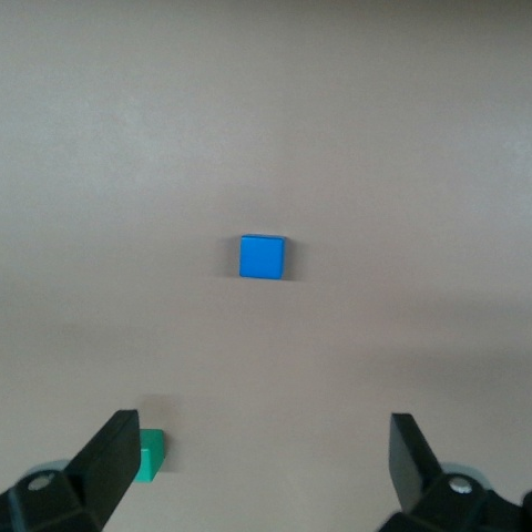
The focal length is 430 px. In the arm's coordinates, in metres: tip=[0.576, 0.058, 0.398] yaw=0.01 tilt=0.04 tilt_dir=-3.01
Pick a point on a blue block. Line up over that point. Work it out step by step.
Blue block: at (262, 249)
Going straight down, the gripper lands at: (299, 275)
Gap right in the picture ~ -0.044 m
Gap up in the picture ~ 0.038 m
Picture right, in the arm's axes = (cos(yaw), sin(yaw)) = (cos(0.01), sin(0.01)) = (1.000, 0.010)
Picture up, in the arm's axes = (-sin(yaw), cos(yaw)) = (-0.010, 1.000)
Move = gap right * picture right + gap up * picture up = -0.044 * (1.000, 0.010) + 0.038 * (-0.010, 1.000) = (-0.044, 0.038) m
New position = tip + move = (0.576, 0.058) + (-0.044, 0.038) = (0.532, 0.096) m
Length of the move = sqrt((-0.044)**2 + 0.038**2) = 0.058 m
Already lined up (within 0.02 m)? 0.058 >= 0.02, so no
